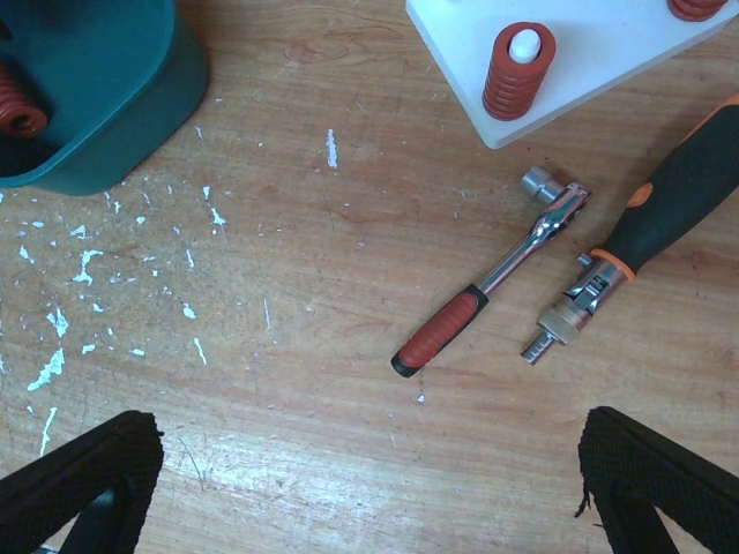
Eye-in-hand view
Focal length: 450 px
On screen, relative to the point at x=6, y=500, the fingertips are higher.
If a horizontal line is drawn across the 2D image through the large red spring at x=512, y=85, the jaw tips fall below it.
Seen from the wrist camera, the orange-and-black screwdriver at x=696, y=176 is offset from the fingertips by 16.9 cm right.
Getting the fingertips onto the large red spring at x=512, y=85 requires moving 7.1 cm right, 5.6 cm up and 17.9 cm forward.
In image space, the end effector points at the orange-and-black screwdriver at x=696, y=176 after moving up.
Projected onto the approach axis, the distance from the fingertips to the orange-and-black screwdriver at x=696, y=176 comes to 16.3 cm.
